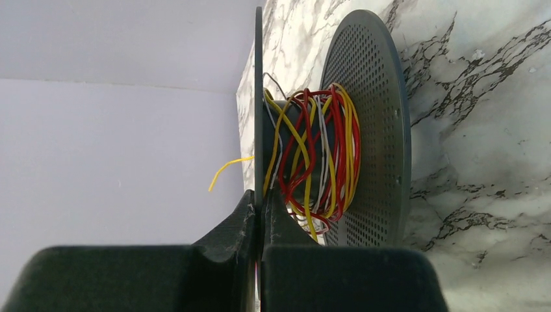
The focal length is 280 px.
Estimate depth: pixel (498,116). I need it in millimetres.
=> About 142 millimetres.
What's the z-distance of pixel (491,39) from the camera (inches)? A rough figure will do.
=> About 6 inches.
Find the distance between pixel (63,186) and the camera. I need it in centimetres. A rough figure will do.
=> About 55 centimetres.
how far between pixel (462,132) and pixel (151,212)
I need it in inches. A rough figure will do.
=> About 23 inches.
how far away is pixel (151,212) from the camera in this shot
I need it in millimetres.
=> About 586 millimetres.
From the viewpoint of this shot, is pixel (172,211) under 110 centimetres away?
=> Yep.
